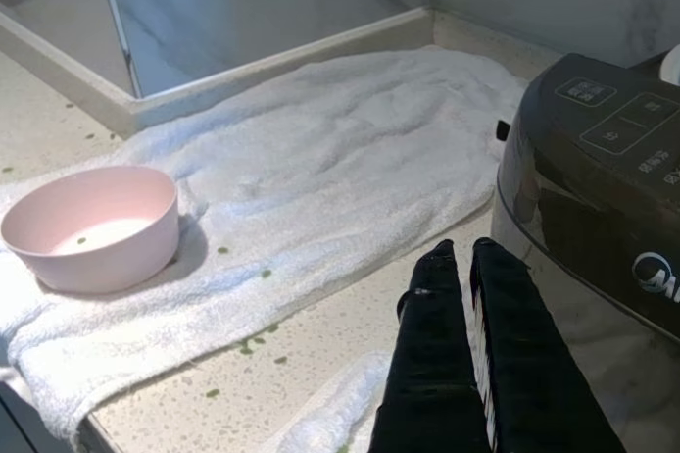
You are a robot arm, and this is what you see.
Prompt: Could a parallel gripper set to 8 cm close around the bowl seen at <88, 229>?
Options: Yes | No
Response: No

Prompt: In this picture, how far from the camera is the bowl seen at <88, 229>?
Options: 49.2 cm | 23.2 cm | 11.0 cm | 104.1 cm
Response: 49.2 cm

